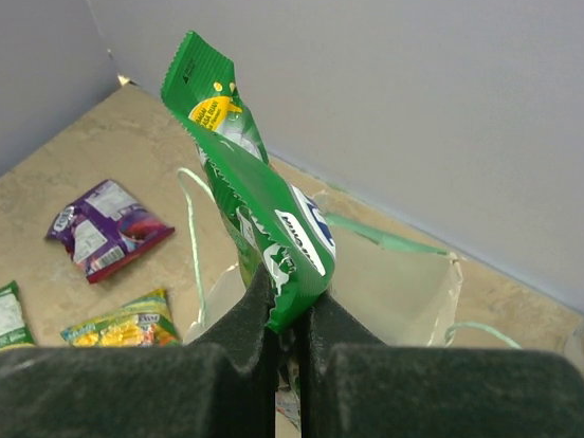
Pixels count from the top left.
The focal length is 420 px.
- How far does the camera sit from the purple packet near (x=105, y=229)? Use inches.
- 23.2in
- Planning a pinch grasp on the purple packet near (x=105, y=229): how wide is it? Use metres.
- 0.122m
